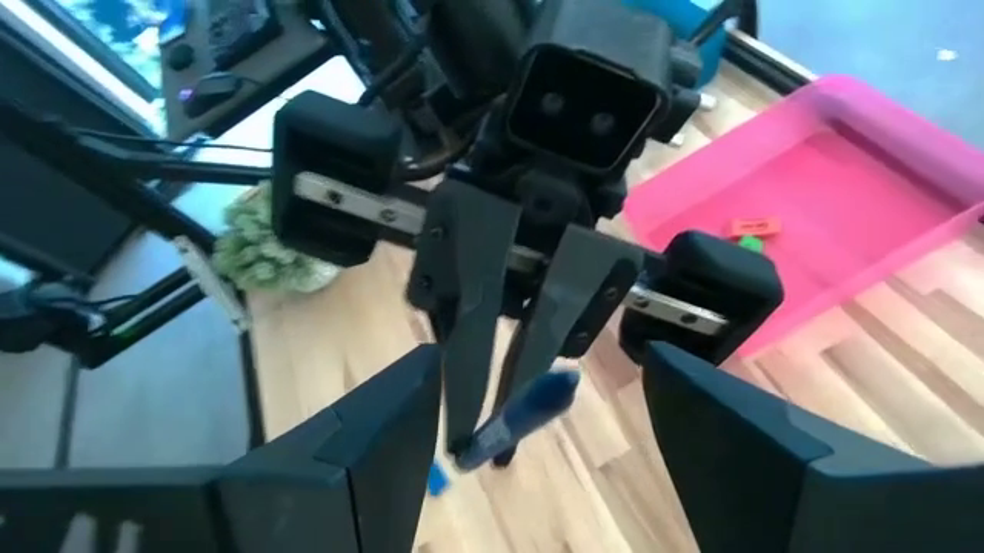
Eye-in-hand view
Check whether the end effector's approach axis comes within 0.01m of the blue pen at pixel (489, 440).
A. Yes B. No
B. No
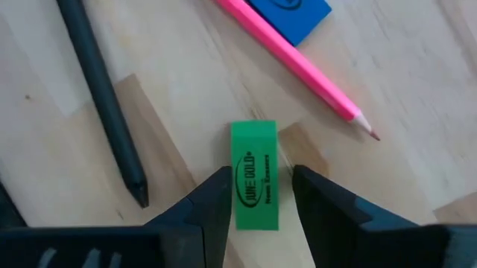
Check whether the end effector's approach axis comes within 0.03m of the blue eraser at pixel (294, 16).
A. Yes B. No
B. No
